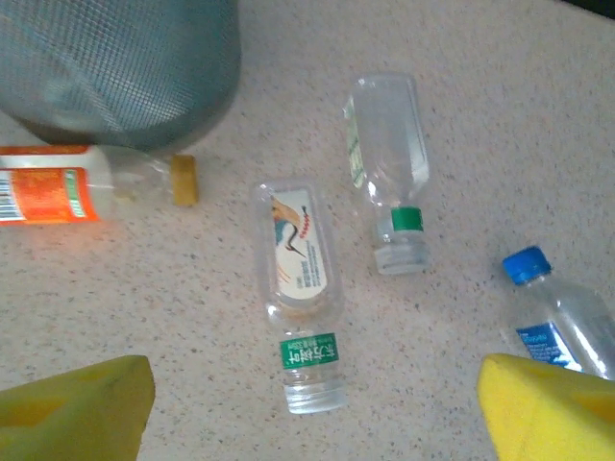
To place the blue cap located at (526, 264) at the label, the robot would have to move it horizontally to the left in the image.
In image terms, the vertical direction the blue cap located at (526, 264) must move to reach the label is down.
